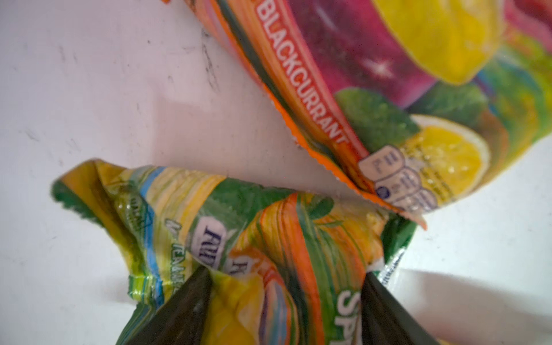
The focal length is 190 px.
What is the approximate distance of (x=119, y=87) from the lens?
0.08 metres

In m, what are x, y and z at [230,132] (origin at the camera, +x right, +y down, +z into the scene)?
(-0.021, -0.015, 0.086)

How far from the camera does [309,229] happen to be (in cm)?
6.9

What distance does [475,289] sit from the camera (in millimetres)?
114

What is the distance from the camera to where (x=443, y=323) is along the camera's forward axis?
12.1 centimetres

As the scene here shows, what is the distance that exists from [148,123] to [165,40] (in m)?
0.03

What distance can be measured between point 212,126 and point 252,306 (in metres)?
0.07

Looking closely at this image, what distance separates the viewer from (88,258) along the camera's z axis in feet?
0.34

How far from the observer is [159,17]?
7.4cm

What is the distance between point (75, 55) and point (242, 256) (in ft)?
0.33

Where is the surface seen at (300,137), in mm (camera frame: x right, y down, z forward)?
(7, -9, 62)

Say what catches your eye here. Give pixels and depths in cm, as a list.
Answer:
- green packet [269,226]: 6.8 cm

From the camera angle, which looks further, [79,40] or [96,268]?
[96,268]

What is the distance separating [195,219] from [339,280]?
5.2 centimetres

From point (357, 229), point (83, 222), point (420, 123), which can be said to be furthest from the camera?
point (83, 222)

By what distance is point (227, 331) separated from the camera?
0.207ft

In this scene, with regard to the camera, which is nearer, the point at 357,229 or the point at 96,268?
the point at 357,229

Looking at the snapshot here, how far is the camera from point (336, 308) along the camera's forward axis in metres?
0.06
